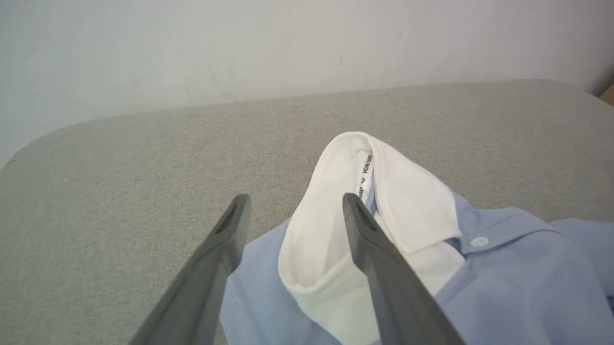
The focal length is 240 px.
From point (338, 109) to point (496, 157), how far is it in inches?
8.42

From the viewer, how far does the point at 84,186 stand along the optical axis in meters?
0.246

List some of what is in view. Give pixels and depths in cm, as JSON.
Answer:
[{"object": "neck label", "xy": [365, 172], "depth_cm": 19.7}]

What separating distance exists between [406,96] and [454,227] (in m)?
0.277

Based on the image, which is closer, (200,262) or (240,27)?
(200,262)

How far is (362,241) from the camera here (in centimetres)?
8.0

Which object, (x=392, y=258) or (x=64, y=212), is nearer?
(x=392, y=258)

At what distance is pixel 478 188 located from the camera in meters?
0.248

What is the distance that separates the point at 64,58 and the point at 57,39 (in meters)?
0.034

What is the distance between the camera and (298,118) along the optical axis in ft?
1.104

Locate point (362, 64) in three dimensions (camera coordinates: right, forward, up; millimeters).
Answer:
(129, 515, 225)

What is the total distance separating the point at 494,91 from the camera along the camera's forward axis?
437mm

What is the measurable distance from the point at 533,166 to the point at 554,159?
0.153 feet

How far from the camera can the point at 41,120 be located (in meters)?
0.444

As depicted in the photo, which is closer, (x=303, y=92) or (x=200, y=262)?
(x=200, y=262)

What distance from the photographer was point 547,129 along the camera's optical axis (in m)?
0.346

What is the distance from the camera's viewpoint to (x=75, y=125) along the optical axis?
0.339 m

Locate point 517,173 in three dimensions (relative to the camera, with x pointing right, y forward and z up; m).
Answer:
(0.251, 0.268, -0.007)
